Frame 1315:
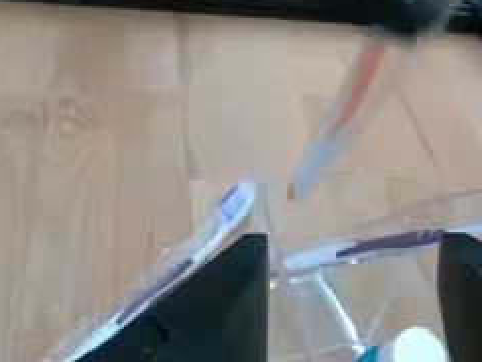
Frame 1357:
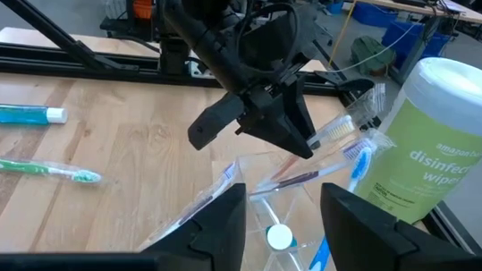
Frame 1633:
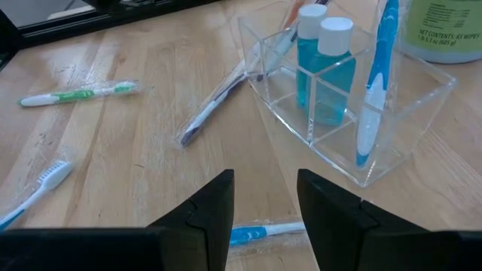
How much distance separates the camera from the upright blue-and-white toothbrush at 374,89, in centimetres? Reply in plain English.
The upright blue-and-white toothbrush at 374,89 is at a depth of 17.7 cm.
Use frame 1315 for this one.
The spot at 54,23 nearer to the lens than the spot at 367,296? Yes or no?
no
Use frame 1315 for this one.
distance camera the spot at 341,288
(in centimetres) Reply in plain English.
From the lens, the spot at 341,288 is about 39.1 cm away.
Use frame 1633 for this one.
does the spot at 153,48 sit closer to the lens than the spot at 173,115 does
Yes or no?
no
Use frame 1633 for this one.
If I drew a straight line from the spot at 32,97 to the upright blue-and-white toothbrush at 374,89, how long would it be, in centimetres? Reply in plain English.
The distance separating the spot at 32,97 and the upright blue-and-white toothbrush at 374,89 is roughly 42.5 cm.
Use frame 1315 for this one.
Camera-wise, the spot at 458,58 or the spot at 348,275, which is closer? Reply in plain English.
Between the spot at 458,58 and the spot at 348,275, the one that comes first in depth is the spot at 348,275.
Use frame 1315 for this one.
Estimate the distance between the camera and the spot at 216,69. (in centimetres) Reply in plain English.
The scene depth at the spot at 216,69 is 53.1 cm.
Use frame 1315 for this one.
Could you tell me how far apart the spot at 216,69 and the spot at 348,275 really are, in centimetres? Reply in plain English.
The real-world distance between the spot at 216,69 and the spot at 348,275 is approximately 21.5 cm.
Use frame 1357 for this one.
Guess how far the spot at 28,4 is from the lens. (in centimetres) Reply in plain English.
Looking through the camera, the spot at 28,4 is about 47.2 cm away.
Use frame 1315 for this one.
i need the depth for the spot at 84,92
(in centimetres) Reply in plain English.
The depth of the spot at 84,92 is 48.8 cm.
